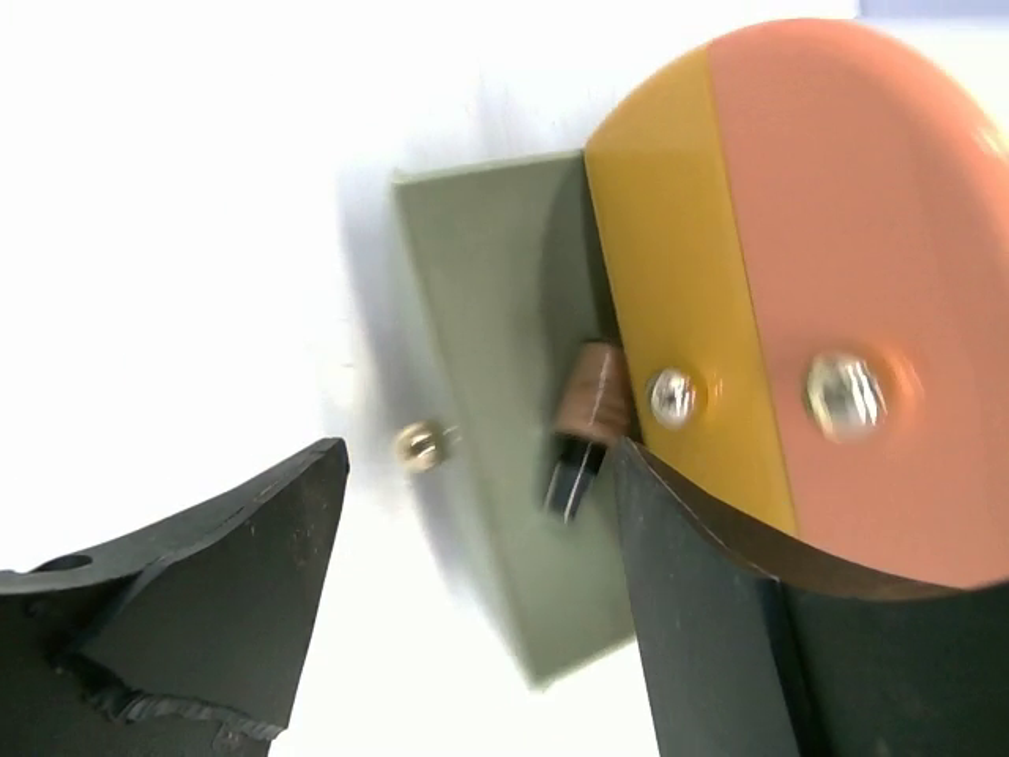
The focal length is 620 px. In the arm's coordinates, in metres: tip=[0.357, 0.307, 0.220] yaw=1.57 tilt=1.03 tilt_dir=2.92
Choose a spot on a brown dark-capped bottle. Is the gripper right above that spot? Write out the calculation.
Brown dark-capped bottle: at (591, 399)
Spot straight below the gripper: (369, 452)
Offset right in the image ~ 0.084 m
Offset up in the image ~ 0.024 m
Image right, in the arm's axes = (cos(yaw), sin(yaw)) = (cos(1.57), sin(1.57)) = (0.001, 1.000)
Image up, in the arm's axes = (-sin(yaw), cos(yaw)) = (-1.000, 0.001)
Move = offset right * image right + offset up * image up = 0.084 * (0.001, 1.000) + 0.024 * (-1.000, 0.001) = (-0.024, 0.084) m
New position = tip + move = (0.357, 0.307) + (-0.024, 0.084) = (0.333, 0.391) m
Length of the move = sqrt((-0.024)**2 + 0.084**2) = 0.087 m
Lined up (within 0.02 m)? 0.087 >= 0.02, so no
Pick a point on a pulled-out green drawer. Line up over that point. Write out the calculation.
Pulled-out green drawer: at (491, 316)
Spot straight below the gripper: (369, 452)
Offset right in the image ~ 0.041 m
Offset up in the image ~ 0.061 m
Image right, in the arm's axes = (cos(yaw), sin(yaw)) = (cos(1.57), sin(1.57)) = (0.001, 1.000)
Image up, in the arm's axes = (-sin(yaw), cos(yaw)) = (-1.000, 0.001)
Move = offset right * image right + offset up * image up = 0.041 * (0.001, 1.000) + 0.061 * (-1.000, 0.001) = (-0.061, 0.041) m
New position = tip + move = (0.357, 0.307) + (-0.061, 0.041) = (0.296, 0.348) m
Length of the move = sqrt((-0.061)**2 + 0.041**2) = 0.073 m
Lined up before the move (within 0.02 m)? 0.073 >= 0.02, so no
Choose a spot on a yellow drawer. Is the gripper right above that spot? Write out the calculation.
Yellow drawer: at (678, 237)
Spot straight below the gripper: (369, 452)
Offset right in the image ~ 0.092 m
Offset up in the image ~ 0.082 m
Image right, in the arm's axes = (cos(yaw), sin(yaw)) = (cos(1.57), sin(1.57)) = (0.001, 1.000)
Image up, in the arm's axes = (-sin(yaw), cos(yaw)) = (-1.000, 0.001)
Move = offset right * image right + offset up * image up = 0.092 * (0.001, 1.000) + 0.082 * (-1.000, 0.001) = (-0.082, 0.092) m
New position = tip + move = (0.357, 0.307) + (-0.082, 0.092) = (0.275, 0.399) m
Length of the move = sqrt((-0.082)**2 + 0.092**2) = 0.123 m
Lined up (within 0.02 m)? 0.123 >= 0.02, so no
